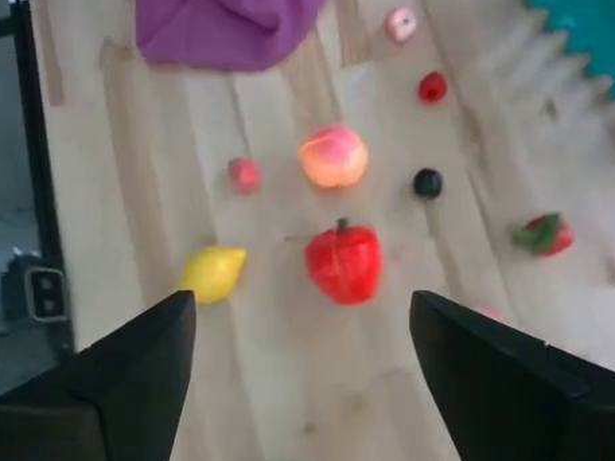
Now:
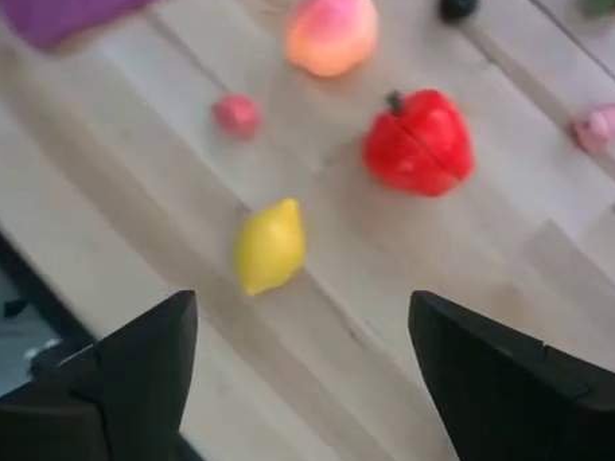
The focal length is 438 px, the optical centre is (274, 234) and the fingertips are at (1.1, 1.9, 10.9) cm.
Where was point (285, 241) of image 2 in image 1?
[222, 274]
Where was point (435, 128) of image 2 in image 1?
[358, 256]
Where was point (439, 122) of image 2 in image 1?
[362, 254]
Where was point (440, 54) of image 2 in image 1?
[401, 213]
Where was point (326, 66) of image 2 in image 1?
[316, 177]
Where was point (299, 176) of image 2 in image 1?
[263, 238]
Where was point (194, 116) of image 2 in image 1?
[218, 160]
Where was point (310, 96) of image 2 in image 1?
[300, 190]
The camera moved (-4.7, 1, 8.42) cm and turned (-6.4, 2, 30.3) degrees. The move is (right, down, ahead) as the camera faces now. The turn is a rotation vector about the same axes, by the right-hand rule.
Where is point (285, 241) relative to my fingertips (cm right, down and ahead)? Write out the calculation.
Same point in image 1: (222, 274)
Lens distortion: small
Without the rotation = (222, 274) rotated by (6.4, -2, -30.3) degrees = (222, 252)
Disparity in x = 222 - 285 = -63 px
Pixels from centre = 222 - 274 = -52 px
Depth = (focal length * move right - pixels from centre * move ahead) / disparity = (438 * (-4.7) - (-52) * 8.42) / (-63) = (-2058.6 - (-437.84)) / (-63) = -1620.76 / (-63) = 25.7 cm
Right of the camera = (x - centre x) * depth / focal length = (285 - 274) * 25.7 / 438 = 0.6 cm
Down from the camera = (y - centre y) * depth / focal length = (241 - 234) * 25.7 / 438 = 0.4 cm
Offset = (right, down, depth) - fingertips = (0.6, 0.4, 25.7) - (1.1, 1.9, 10.9) = (-0.5, -1.5, 14.8) cm
Is that point where the fingertips would close? no
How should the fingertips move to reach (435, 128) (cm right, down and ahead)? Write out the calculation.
Same point in image 1: (358, 256)
Lens distortion: small
Without the rotation = (358, 256) rotated by (6.4, -2, -30.3) degrees = (330, 168)
Disparity in x = 330 - 435 = -105 px
Pixels from centre = 330 - 274 = 56 px
Depth = (focal length * move right - pixels from centre * move ahead) / disparity = (438 * (-4.7) - 56 * 8.42) / (-105) = (-2058.6 - 471.52) / (-105) = -2530.12 / (-105) = 24.1 cm
Right of the camera = (x - centre x) * depth / focal length = (435 - 274) * 24.1 / 438 = 8.9 cm
Down from the camera = (y - centre y) * depth / focal length = (128 - 234) * 24.1 / 438 = -5.8 cm
Offset = (right, down, depth) - fingertips = (8.9, -5.8, 24.1) - (1.1, 1.9, 10.9) = (7.8, -7.7, 13.2) cm
Is that point where the fingertips would close? no
